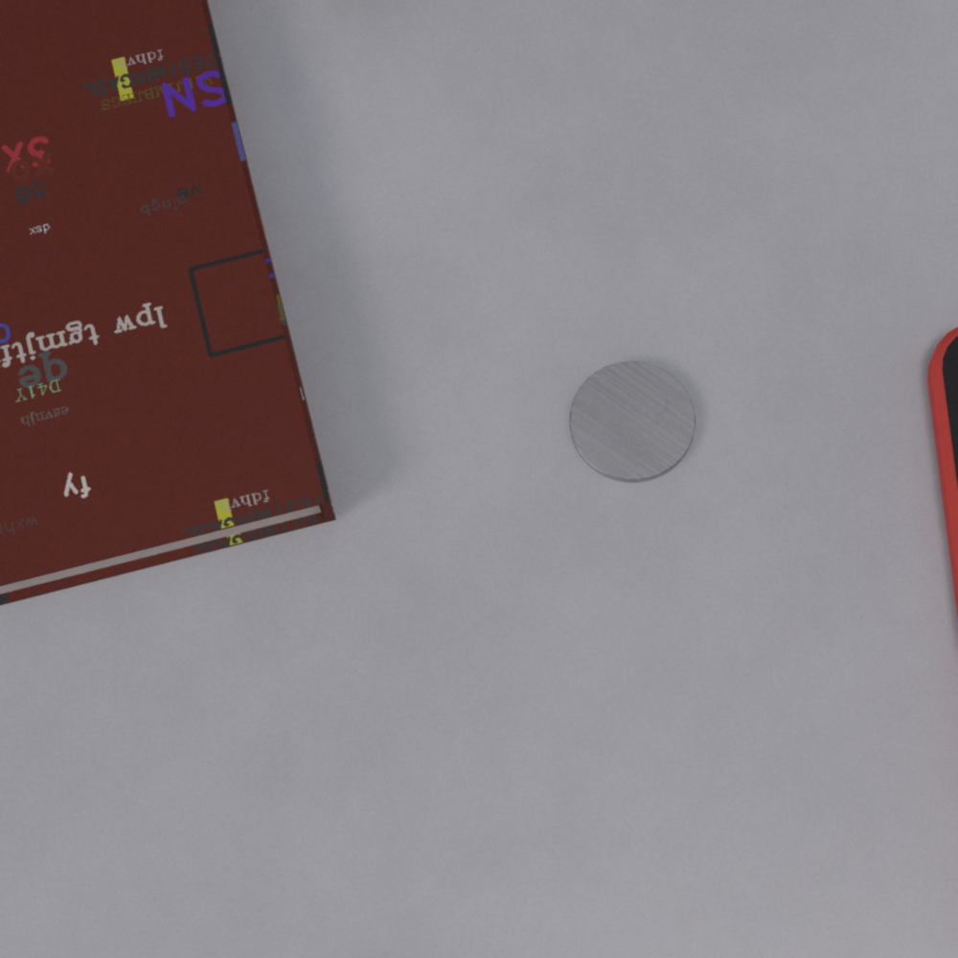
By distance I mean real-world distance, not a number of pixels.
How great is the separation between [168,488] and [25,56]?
100mm

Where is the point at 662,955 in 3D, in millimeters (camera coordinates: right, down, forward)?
(35, 90, 450)

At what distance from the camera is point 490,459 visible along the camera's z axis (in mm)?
480

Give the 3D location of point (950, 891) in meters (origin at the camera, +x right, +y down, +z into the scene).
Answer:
(0.089, 0.078, 0.452)

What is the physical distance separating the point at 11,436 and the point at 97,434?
17 millimetres

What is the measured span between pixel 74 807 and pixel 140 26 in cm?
16.1

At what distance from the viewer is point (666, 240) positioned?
1.615ft

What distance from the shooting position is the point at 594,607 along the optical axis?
470 millimetres

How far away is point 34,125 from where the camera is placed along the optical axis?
49.0 cm

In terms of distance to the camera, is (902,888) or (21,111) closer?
(902,888)

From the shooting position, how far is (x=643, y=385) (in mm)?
481

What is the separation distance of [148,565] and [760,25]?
6.77 inches

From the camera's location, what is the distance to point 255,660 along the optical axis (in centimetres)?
46.9

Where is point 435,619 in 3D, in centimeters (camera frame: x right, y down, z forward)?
(-0.9, 2.8, 47.1)

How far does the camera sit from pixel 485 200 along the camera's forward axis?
1.629 feet

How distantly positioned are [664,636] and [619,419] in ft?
0.15

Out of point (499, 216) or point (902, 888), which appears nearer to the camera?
point (902, 888)

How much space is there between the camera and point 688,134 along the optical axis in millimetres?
499

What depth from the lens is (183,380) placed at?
0.47 metres

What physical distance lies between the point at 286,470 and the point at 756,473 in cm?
9.4
